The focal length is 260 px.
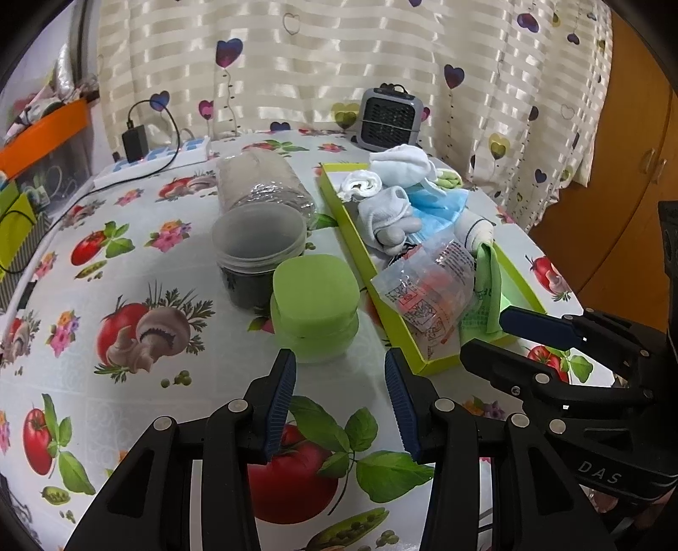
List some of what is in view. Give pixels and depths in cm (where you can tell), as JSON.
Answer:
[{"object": "green lid", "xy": [315, 292], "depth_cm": 12.7}, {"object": "small grey fan heater", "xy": [390, 118], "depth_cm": 36.8}, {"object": "heart-patterned curtain", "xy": [339, 55]}, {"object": "clear lid", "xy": [258, 241]}, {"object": "counter", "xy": [127, 237], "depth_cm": 21.6}]

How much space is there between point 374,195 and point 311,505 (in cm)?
22.5

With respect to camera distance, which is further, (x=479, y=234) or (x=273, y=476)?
(x=479, y=234)

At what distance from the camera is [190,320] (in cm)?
16.6

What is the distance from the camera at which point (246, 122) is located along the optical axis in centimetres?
42.3

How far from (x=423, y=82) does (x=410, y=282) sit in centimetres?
53.6

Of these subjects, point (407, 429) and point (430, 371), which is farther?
point (430, 371)

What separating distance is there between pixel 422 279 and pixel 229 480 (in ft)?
0.465

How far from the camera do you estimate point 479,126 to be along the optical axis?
1.351 feet

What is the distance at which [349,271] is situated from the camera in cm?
13.9

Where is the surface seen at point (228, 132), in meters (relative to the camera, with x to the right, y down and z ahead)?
(-0.224, -0.315, 0.428)

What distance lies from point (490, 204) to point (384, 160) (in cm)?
24.1

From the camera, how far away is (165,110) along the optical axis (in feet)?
1.072

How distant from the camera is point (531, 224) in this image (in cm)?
67.4

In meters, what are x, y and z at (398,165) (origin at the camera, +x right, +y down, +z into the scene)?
(0.051, -0.104, 0.200)

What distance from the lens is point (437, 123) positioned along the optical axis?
19.44 inches

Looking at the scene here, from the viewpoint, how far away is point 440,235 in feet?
0.545

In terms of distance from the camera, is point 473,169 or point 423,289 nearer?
point 423,289
